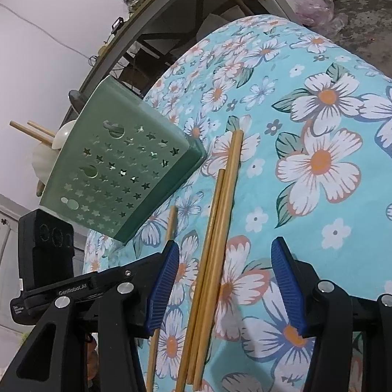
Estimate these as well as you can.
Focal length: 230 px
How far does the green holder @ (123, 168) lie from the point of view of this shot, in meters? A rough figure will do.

0.24 meters or so.

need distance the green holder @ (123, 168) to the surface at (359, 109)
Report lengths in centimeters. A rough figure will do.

Around 24 centimeters.

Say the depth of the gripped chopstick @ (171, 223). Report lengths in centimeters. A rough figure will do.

I'd estimate 24 centimeters.

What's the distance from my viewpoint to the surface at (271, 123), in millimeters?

That's 187 millimeters.

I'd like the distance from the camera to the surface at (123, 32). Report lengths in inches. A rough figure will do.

24 inches or so.

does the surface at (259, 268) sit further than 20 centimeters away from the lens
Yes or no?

no

